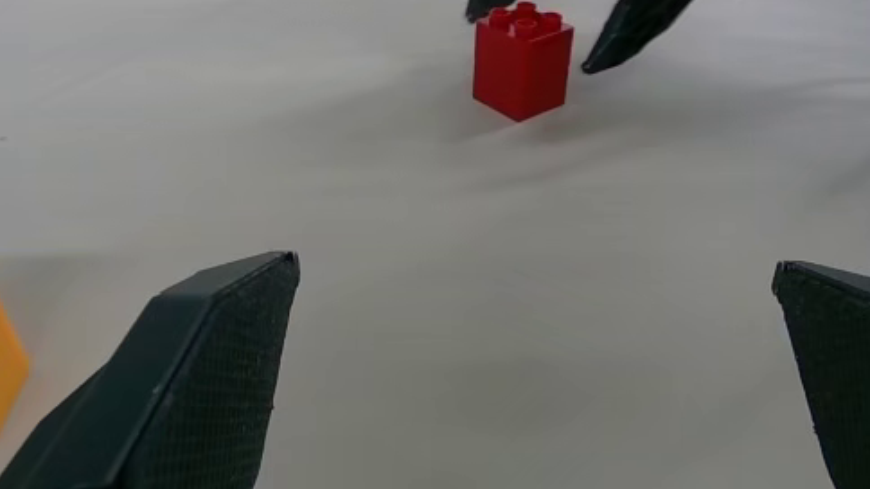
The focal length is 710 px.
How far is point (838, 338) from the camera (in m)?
0.086
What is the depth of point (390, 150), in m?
0.294
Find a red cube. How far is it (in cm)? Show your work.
Position in the image: (522, 44)
Edge pixels: (519, 119), (526, 3)
Size in pixels = sqrt((526 - 519)^2 + (119 - 3)^2) = 116 px
Physical size ≈ 5.0 cm
Distance from the camera = focal length * physical size / size in pixels = 710 * 5.0 / 116 = 30.6 cm
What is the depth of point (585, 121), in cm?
31.8
